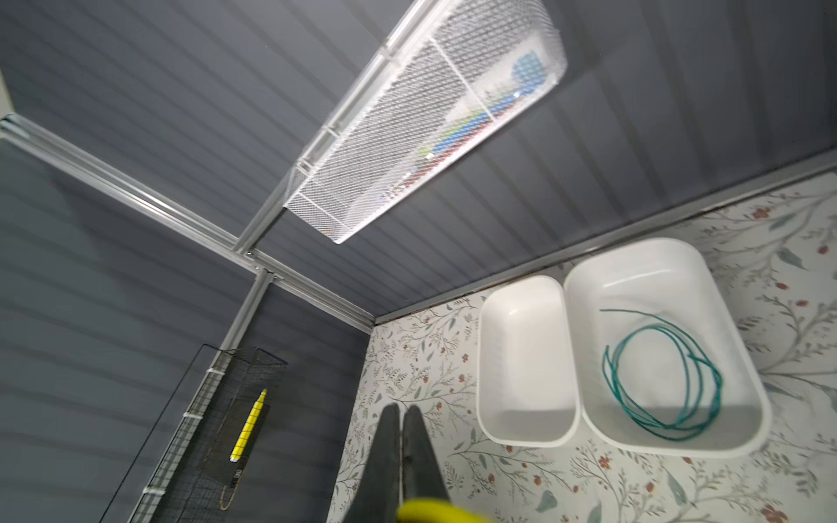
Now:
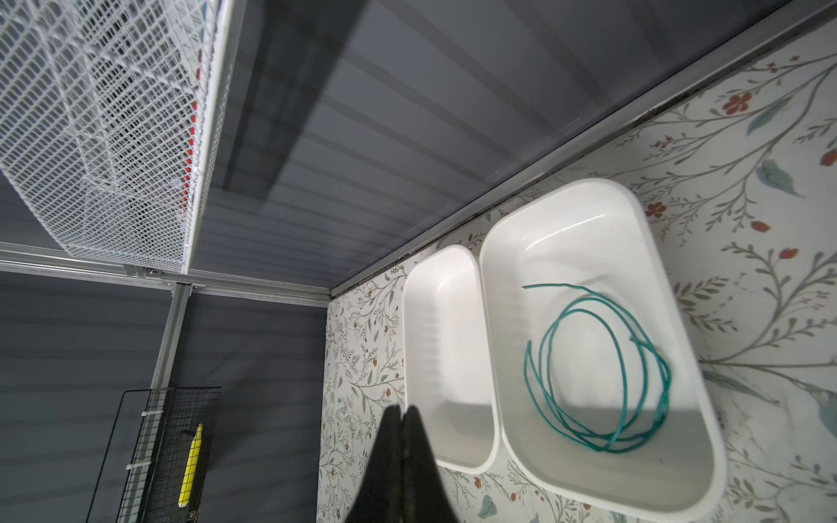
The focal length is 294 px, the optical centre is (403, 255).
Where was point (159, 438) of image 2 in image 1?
[214, 398]
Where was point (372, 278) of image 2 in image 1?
[431, 308]
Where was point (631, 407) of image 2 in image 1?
[690, 404]
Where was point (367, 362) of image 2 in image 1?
[416, 379]
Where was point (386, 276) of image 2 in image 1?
[448, 306]
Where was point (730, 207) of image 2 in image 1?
[760, 273]
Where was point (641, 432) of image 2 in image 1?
[698, 423]
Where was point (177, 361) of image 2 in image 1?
[244, 336]
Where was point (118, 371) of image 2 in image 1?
[200, 326]
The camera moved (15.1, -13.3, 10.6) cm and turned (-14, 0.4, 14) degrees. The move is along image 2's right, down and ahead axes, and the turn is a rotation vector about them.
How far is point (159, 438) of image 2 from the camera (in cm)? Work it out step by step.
In image 1: (214, 398)
Lens distortion: small, but non-square pixels can throw off triangulation
Depth ~ 62.8 cm
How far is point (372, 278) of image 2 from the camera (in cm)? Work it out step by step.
In image 1: (431, 308)
Lens distortion: small
Corrected for the turn = (431, 308) rotated by (14, -0.4, -14) degrees = (432, 228)
Parallax in x = 432 - 372 = 60 px
Pixels from centre = 432 - 403 = 29 px
Depth = (focal length * move right - pixels from centre * move ahead) / parallax = (294 * 15.1 - 29 * 10.6) / 60 = (4439.4 - 307.4) / 60 = 4132 / 60 = 68.9 cm
